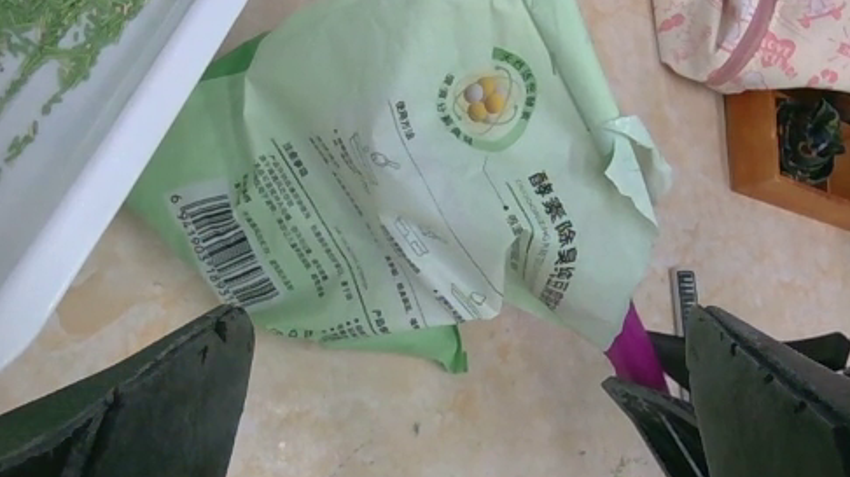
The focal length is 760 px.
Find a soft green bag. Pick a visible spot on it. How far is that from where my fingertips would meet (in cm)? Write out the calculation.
Where the fingertips would meet: pixel (467, 325), depth ≈ 14.9 cm
Soft green bag: pixel (401, 179), depth ≈ 33.7 cm
Ahead = object depth - fingertip depth = 33.7 - 14.9 = 18.8 cm
Right of the fingertips ≈ -2.9 cm
Down from the fingertips ≈ -4.1 cm
Total distance = √(ahead² + right² + down²) = √(18.8² + (-2.9)² + (-4.1)²) = 19.5 cm
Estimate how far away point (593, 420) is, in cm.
54.8
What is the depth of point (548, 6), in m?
0.326
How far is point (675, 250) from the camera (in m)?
0.646
